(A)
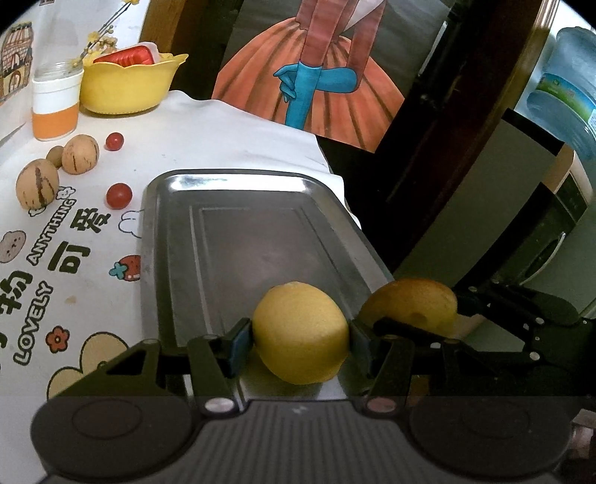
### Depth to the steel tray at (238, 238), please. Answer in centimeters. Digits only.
23.6

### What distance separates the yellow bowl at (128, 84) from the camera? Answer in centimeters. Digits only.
28.1

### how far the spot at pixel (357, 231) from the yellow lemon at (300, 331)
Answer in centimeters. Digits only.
16.6

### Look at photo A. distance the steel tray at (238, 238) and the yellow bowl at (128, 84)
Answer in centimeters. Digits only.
30.9

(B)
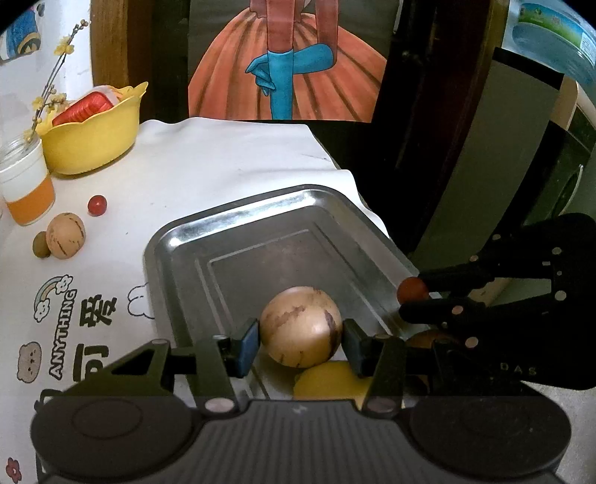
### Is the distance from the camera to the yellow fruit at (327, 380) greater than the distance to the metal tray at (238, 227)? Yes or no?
no

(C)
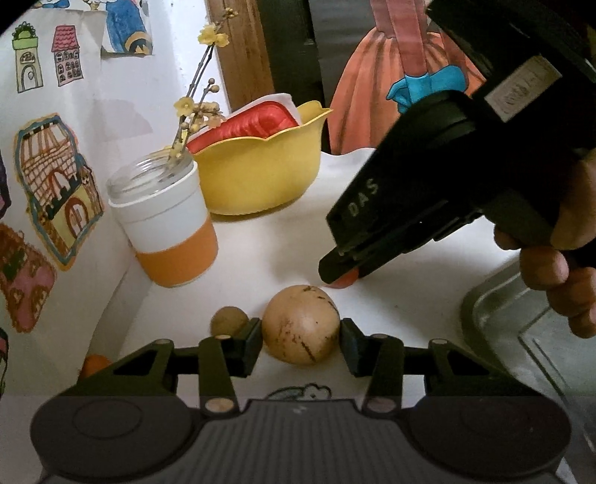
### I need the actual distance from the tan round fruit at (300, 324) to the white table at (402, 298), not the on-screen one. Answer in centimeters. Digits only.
8.7

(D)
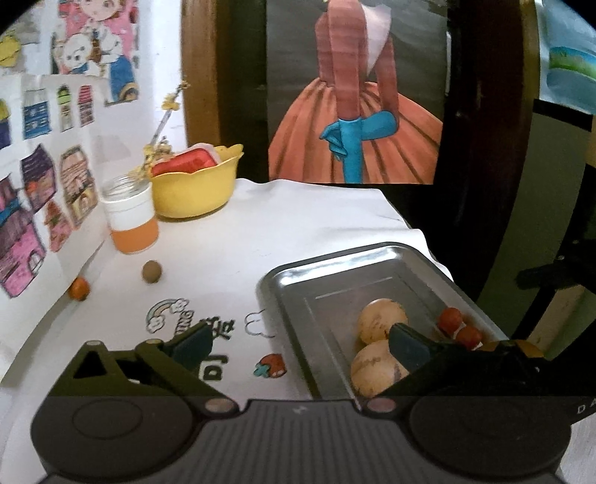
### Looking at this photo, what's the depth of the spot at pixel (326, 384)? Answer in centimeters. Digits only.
20.6

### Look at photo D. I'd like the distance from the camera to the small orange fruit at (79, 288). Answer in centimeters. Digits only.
25.8

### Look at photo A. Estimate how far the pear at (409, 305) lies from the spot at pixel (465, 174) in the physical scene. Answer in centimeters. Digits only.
71.7

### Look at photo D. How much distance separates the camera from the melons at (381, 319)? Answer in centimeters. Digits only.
21.8

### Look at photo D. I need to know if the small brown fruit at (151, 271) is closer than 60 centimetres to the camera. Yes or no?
yes

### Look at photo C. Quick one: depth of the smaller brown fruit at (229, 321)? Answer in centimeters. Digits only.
16.4

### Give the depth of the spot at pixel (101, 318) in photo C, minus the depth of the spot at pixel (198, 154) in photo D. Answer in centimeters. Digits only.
-23.7

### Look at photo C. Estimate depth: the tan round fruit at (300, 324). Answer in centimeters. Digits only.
13.7

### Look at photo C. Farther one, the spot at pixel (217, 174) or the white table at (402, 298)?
spot at pixel (217, 174)

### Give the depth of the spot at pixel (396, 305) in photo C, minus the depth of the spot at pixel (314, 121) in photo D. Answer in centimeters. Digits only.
-56.9

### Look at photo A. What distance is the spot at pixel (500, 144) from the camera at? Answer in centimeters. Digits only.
55.3

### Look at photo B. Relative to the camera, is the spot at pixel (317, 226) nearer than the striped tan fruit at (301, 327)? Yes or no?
no

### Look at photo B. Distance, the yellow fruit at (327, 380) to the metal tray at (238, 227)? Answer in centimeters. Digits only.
17.9

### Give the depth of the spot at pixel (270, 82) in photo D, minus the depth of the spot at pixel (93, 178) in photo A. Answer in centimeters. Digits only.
44.4

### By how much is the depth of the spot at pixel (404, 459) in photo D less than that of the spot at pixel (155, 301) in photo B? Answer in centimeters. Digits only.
14.3

